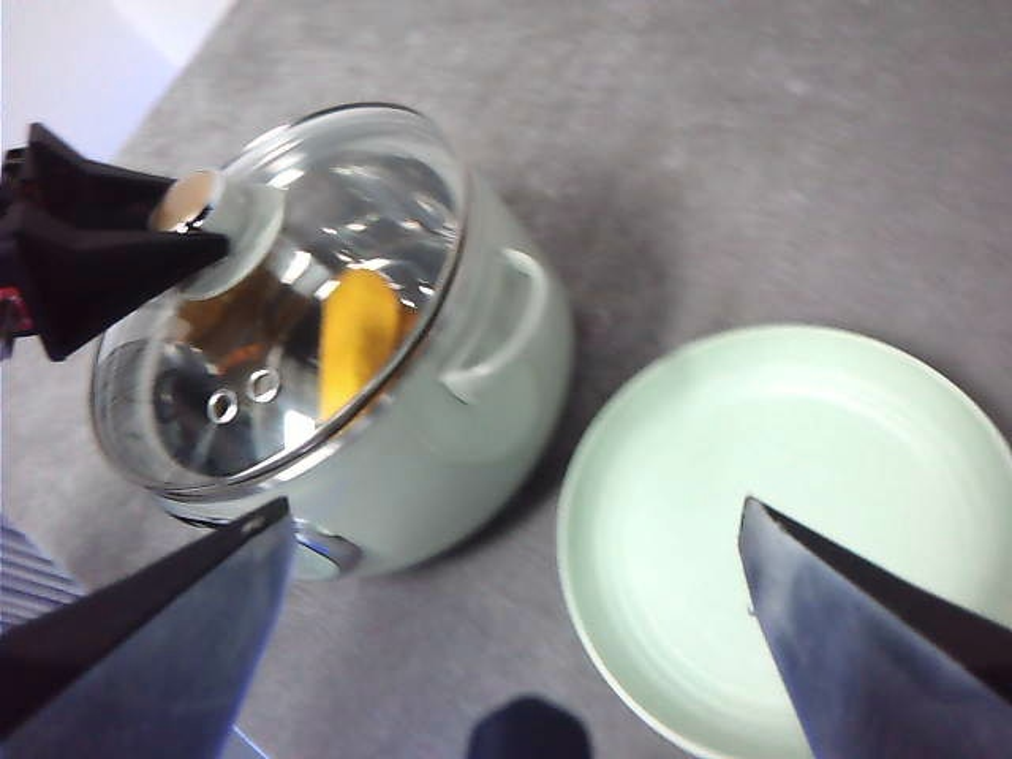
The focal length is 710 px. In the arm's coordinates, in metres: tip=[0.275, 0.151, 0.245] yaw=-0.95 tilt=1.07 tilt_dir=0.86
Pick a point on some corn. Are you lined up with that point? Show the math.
Corn: pixel (359, 337)
Spot straight below the gripper: (721, 738)
Error right in the image: about -0.158 m
Error up in the image: about 0.205 m
Image right, in the arm's axes = (cos(yaw), sin(yaw)) = (cos(-0.95), sin(-0.95)) = (0.582, -0.813)
Image up, in the arm's axes = (-sin(yaw), cos(yaw)) = (0.813, 0.582)
Move = error right * image right + error up * image up = -0.158 * (0.582, -0.813) + 0.205 * (0.813, 0.582) = (0.075, 0.248) m
New position = tip + move = (0.275, 0.151) + (0.075, 0.248) = (0.350, 0.399) m
Distance to move = sqrt(0.075^2 + 0.248^2) = 0.259 m
Lined up (within 0.02 m)? 0.259 >= 0.02, so no
